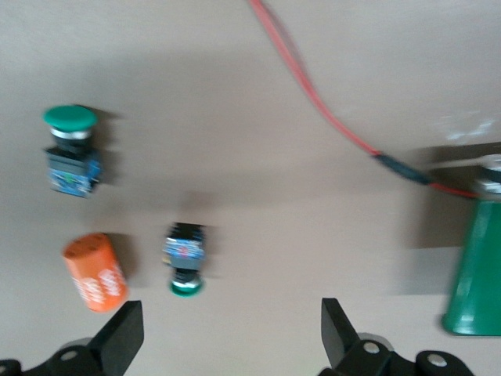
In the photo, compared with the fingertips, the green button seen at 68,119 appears higher.
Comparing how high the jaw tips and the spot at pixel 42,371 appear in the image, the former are higher.
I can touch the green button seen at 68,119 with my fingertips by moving 14 centimeters to the left, 11 centimeters up and 10 centimeters forward.
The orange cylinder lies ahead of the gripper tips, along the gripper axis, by 15 centimeters.
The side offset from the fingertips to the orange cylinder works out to 16 centimeters to the left.
